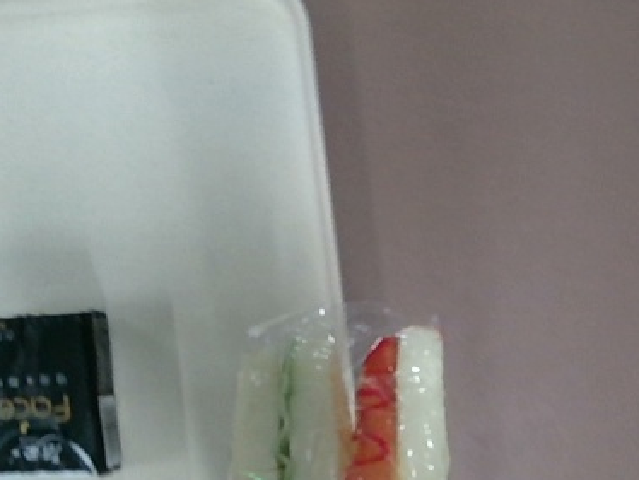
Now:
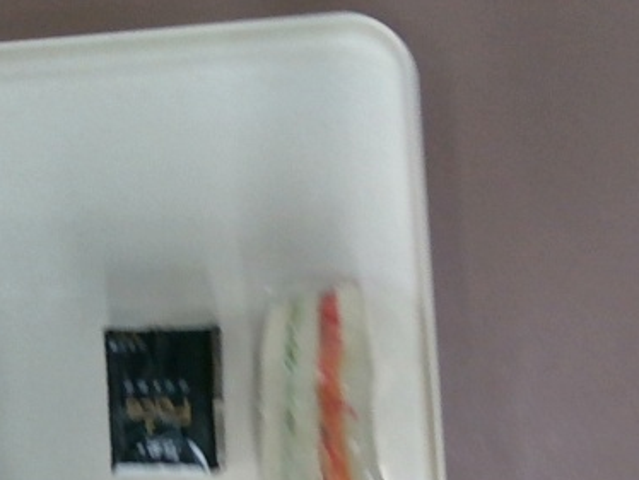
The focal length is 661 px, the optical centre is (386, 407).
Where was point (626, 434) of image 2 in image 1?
[559, 415]
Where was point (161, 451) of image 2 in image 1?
[40, 456]
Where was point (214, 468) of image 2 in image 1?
[104, 472]
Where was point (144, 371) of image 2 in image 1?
[15, 365]
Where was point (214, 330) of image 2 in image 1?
[95, 315]
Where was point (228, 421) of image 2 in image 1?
[123, 420]
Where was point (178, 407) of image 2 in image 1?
[57, 405]
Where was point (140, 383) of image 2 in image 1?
[11, 379]
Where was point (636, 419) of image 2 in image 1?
[569, 397]
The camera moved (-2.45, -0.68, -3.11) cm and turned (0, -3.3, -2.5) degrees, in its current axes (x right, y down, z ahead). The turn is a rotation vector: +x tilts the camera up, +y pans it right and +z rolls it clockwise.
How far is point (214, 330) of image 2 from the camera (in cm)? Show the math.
Same point in image 1: (95, 315)
Lens distortion: small
Corrected for the turn = (95, 315) rotated by (0, 3.3, 2.5) degrees = (144, 306)
Disparity in x = 144 − 214 = -70 px
Pixels from centre = 144 − 386 = -242 px
Depth = (focal length × move right − pixels from centre × move ahead) ÷ disparity = (661 × (-2.45) − (-242) × (-3.11)) ÷ (-70) = (-1619.45 − 752.62) ÷ (-70) = -2372.07 ÷ (-70) = 33.9 cm
